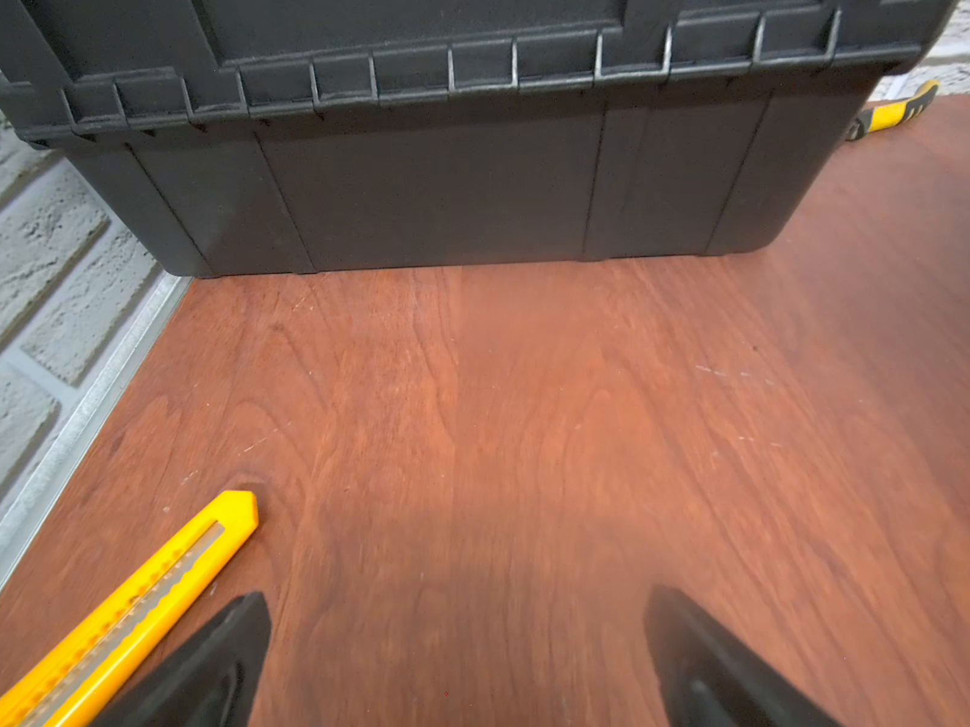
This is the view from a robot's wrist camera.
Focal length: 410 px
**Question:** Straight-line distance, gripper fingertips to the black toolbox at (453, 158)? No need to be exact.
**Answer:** ~19 cm.

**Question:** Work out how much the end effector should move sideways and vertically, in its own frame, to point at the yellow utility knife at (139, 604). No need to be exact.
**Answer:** 13 cm to the left / 6 cm down.

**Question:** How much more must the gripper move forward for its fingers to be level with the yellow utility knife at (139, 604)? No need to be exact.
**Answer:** ~4 cm.

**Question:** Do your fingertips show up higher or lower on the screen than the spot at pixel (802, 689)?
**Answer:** Higher.

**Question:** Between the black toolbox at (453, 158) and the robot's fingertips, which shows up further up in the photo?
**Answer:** The black toolbox at (453, 158).

